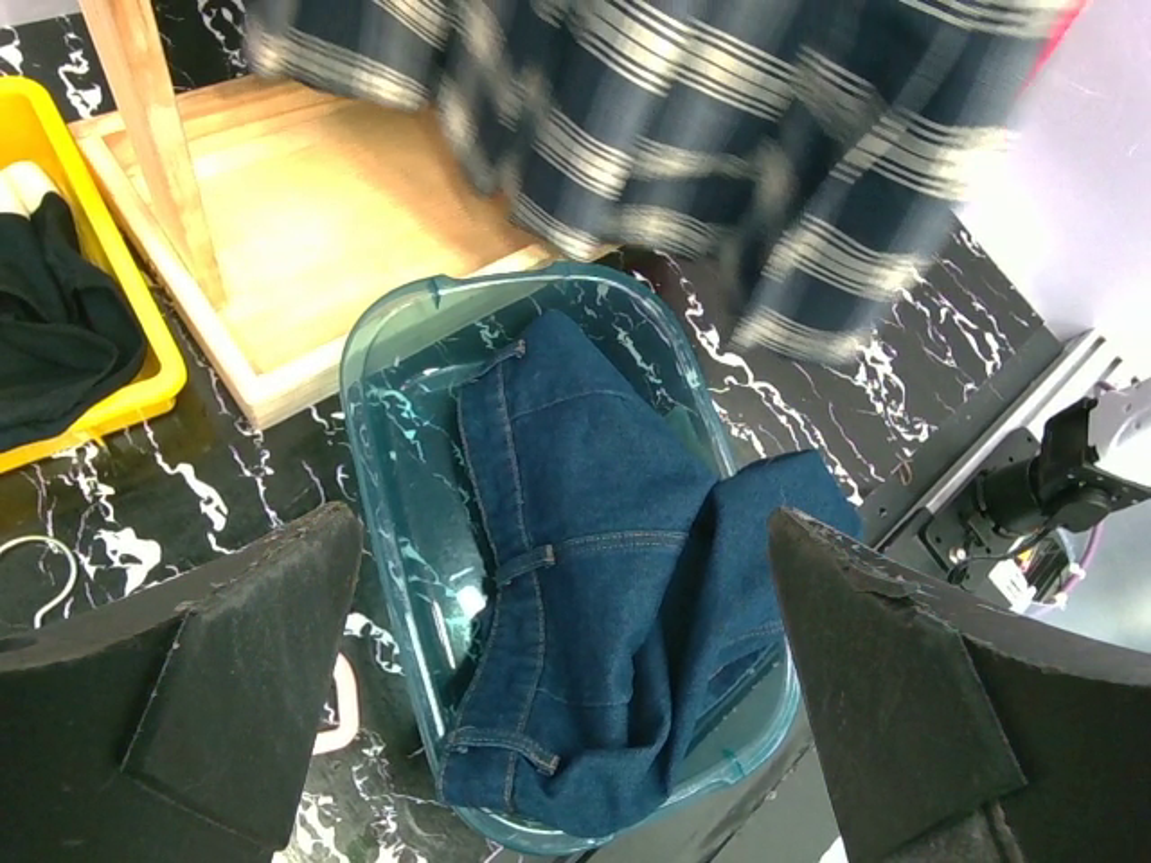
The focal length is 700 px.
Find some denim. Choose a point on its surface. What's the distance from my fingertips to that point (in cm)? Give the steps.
Where the fingertips would meet: pixel (569, 529), depth ≈ 14.9 cm
Denim: pixel (633, 610), depth ≈ 39.9 cm
Ahead = object depth - fingertip depth = 39.9 - 14.9 = 25.0 cm
Right of the fingertips ≈ 3.4 cm
Down from the fingertips ≈ 7.9 cm
Distance = √(ahead² + right² + down²) = √(25.0² + 3.4² + 7.9²) = 26.4 cm
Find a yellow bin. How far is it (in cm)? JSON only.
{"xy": [33, 133], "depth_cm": 46.9}
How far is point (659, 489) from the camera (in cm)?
43.4
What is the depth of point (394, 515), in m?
0.49
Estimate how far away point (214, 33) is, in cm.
58.7
